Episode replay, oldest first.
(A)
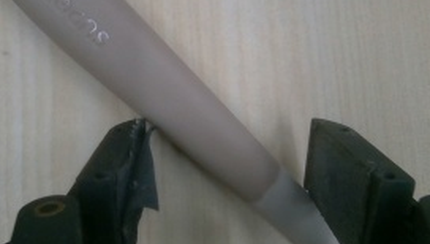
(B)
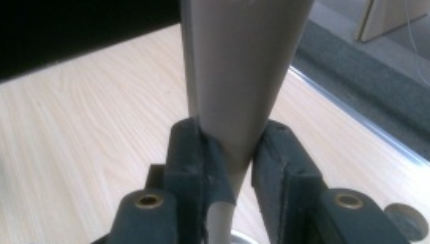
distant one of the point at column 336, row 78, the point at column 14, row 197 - The point at column 336, row 78
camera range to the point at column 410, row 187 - 43.9 centimeters
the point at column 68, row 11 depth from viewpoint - 76.7 centimeters
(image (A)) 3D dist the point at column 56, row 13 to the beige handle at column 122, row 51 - 2.3 centimeters
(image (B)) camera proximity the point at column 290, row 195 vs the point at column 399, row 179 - The point at column 290, row 195
